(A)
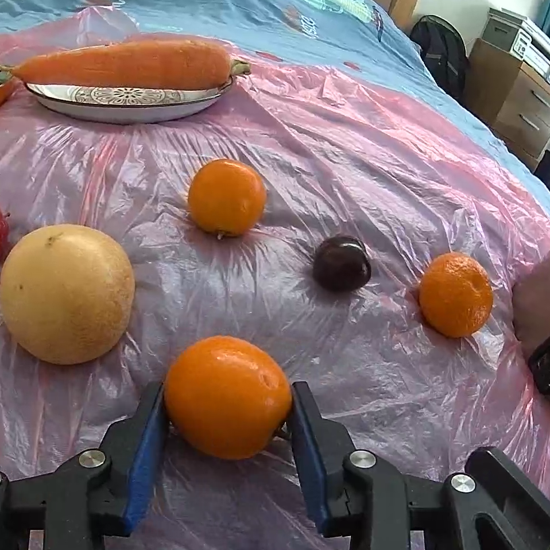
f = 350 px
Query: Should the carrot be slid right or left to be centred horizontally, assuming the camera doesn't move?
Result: Right.
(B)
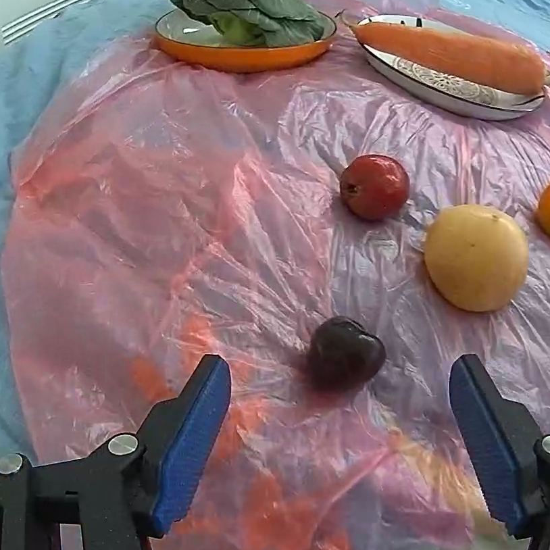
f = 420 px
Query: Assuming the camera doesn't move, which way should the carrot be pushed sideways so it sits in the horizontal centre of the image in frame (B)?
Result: Left.
